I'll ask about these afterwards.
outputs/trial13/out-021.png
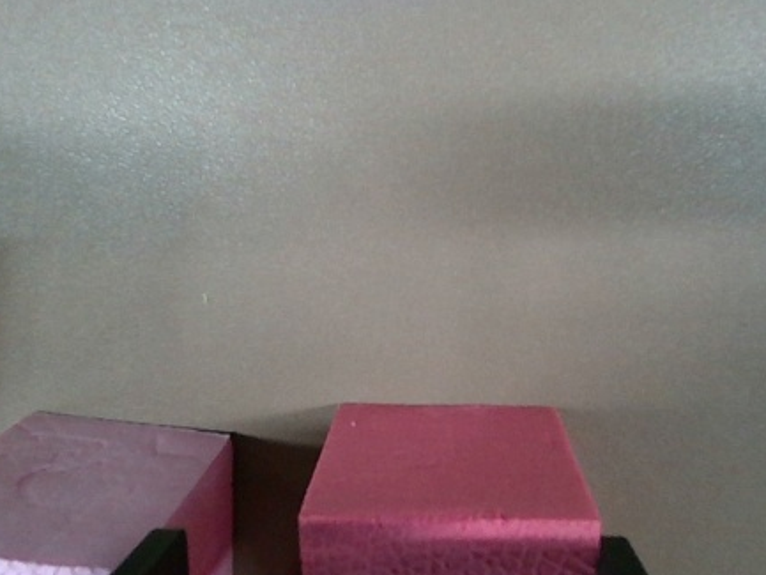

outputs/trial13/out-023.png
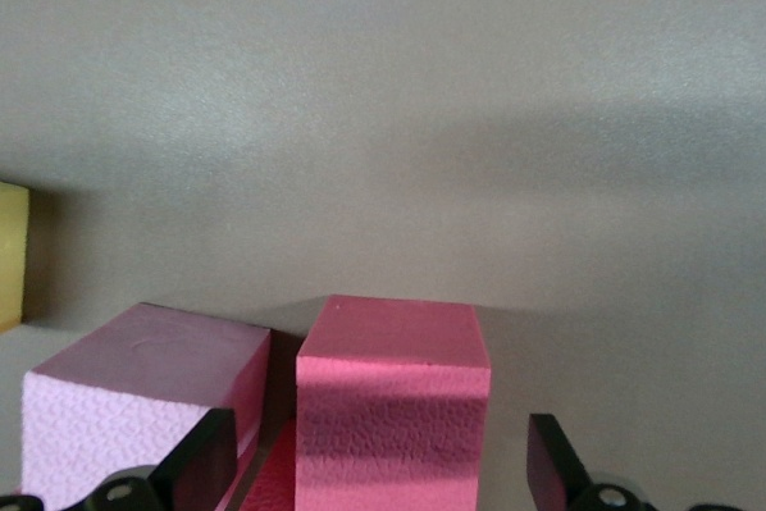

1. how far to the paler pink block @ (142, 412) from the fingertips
7.6 centimetres
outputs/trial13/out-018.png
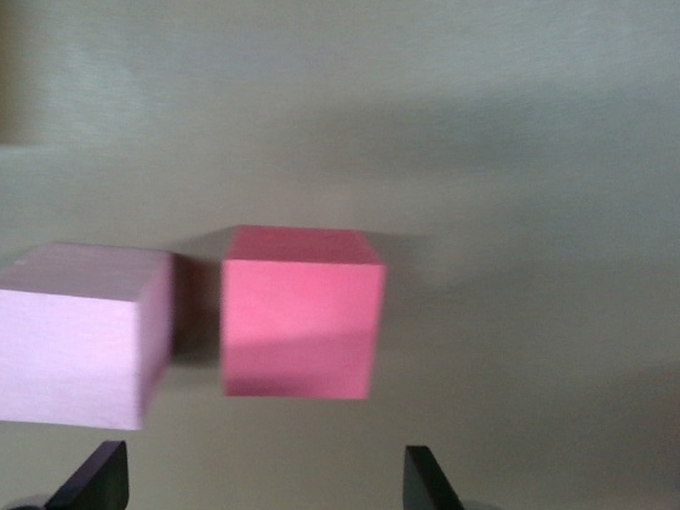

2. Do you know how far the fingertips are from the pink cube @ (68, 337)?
9.0 centimetres
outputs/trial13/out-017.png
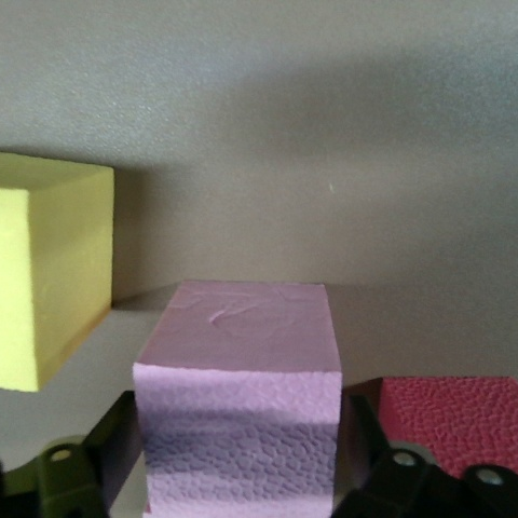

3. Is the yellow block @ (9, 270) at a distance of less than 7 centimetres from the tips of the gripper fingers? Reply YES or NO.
NO
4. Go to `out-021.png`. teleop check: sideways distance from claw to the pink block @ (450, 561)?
right 1.4 centimetres
